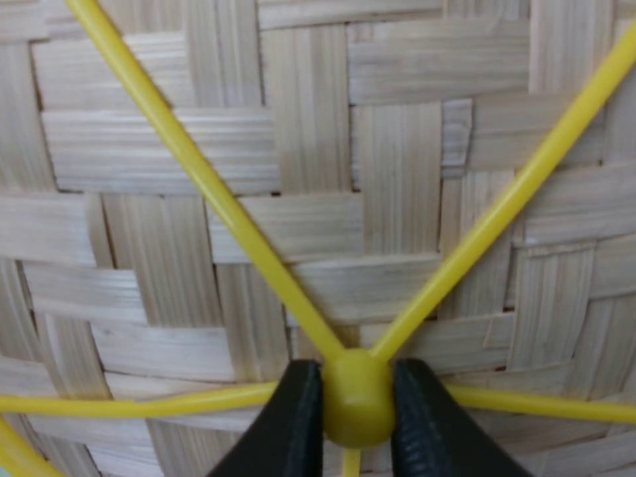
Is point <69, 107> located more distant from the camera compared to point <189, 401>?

no

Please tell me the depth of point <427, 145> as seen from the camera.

12.0 centimetres

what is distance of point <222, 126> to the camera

12.1 centimetres

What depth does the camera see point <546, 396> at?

14.4 centimetres

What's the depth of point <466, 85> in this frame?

11.7 centimetres

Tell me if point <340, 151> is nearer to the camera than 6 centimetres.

no

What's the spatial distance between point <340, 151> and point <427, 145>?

1.8 centimetres

